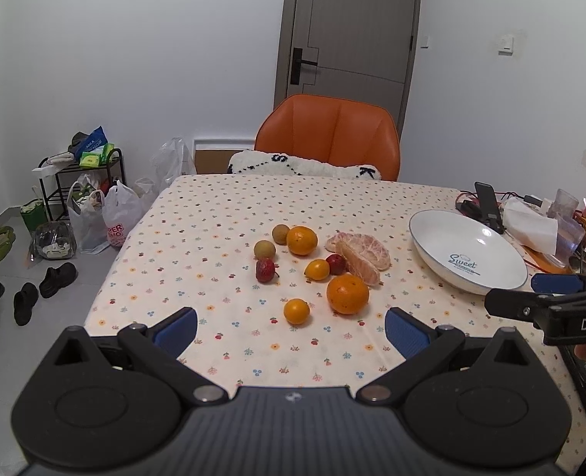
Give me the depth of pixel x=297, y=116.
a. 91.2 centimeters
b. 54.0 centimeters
a.
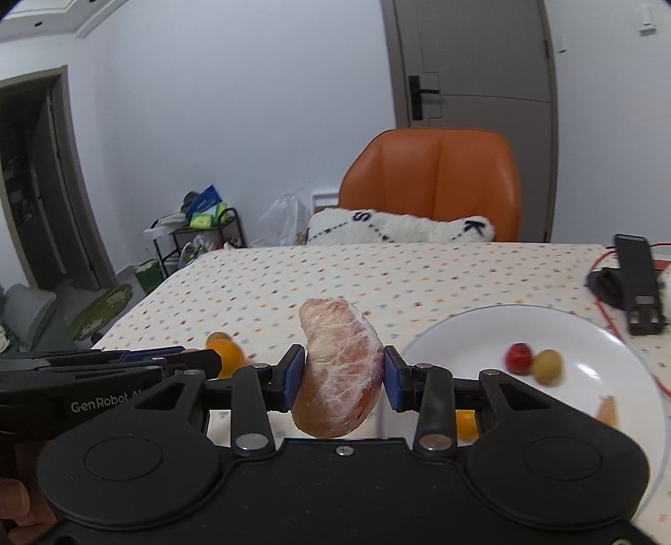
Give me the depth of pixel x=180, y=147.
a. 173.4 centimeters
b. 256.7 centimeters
a.
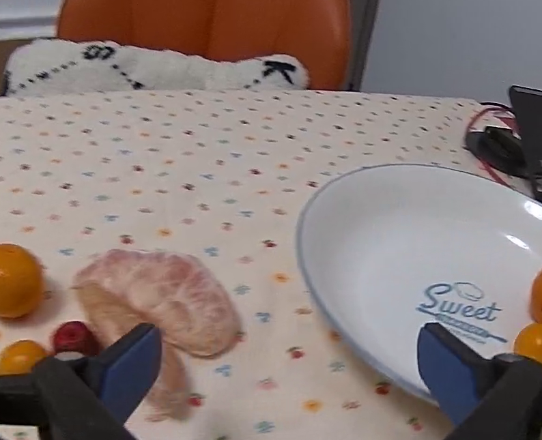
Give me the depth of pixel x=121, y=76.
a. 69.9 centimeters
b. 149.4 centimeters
a.
